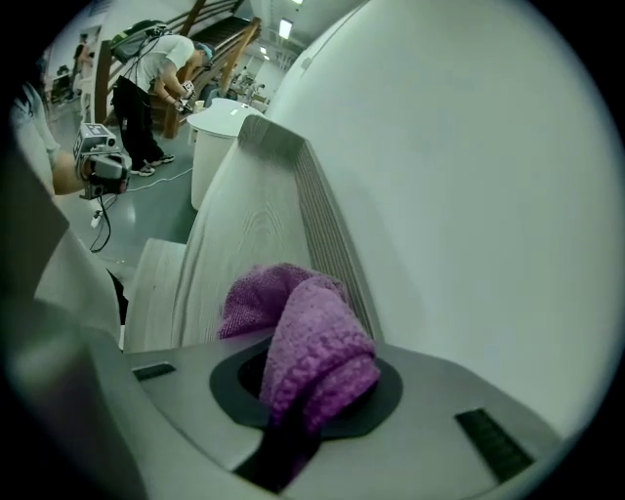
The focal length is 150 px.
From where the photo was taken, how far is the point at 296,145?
0.26 m

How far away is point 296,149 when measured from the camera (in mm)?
268

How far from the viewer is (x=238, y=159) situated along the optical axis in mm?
203

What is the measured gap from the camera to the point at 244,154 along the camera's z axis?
0.22m

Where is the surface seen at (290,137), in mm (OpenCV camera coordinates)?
(-44, -220, 250)

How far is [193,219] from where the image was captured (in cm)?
101.1

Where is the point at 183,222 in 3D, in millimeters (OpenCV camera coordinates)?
(-1032, -208, 944)

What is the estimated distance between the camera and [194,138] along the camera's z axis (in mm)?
1006

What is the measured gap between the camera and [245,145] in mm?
230

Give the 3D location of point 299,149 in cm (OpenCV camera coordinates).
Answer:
(-2.7, -20.2, 27.0)

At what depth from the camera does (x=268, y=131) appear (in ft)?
0.77

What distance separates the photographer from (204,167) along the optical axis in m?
0.78
